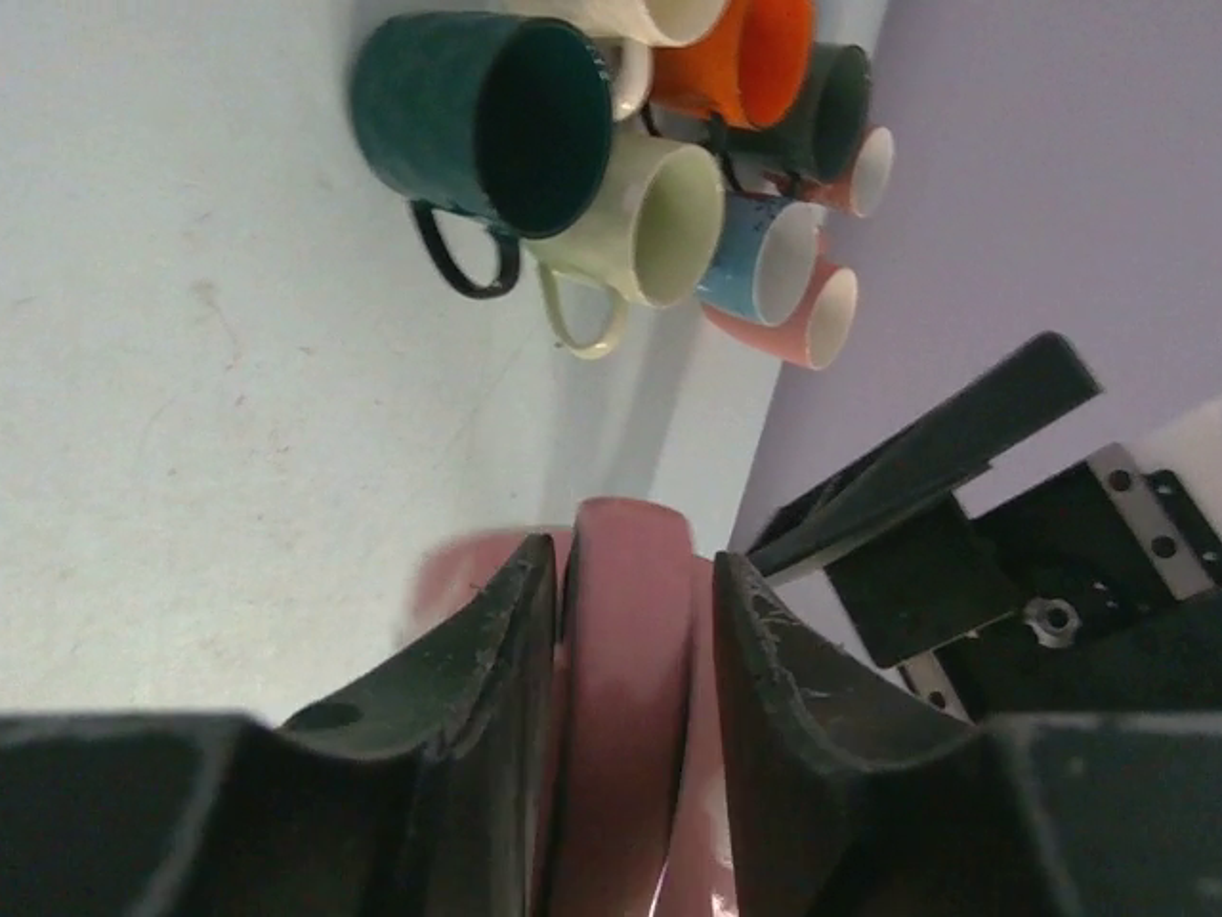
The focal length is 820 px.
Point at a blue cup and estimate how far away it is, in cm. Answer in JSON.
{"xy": [757, 277], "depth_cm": 50.7}
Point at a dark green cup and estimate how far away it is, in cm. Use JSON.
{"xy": [459, 123], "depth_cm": 31.4}
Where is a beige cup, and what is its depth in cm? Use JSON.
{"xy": [598, 258], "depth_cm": 43.2}
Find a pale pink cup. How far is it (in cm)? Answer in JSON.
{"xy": [806, 339], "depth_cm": 60.9}
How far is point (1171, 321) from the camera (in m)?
0.697
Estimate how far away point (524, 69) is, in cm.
37.2
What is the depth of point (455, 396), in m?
0.476
